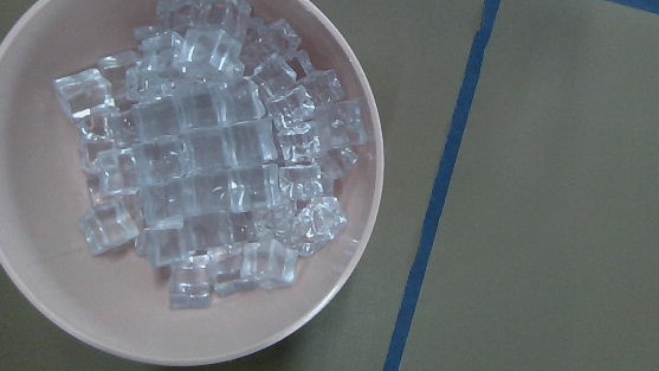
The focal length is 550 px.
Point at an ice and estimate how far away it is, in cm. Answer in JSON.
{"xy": [85, 89], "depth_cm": 30.8}
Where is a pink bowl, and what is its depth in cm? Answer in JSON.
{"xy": [109, 301], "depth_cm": 29.9}
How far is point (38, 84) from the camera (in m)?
0.292
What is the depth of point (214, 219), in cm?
30.4
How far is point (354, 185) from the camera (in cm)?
30.6
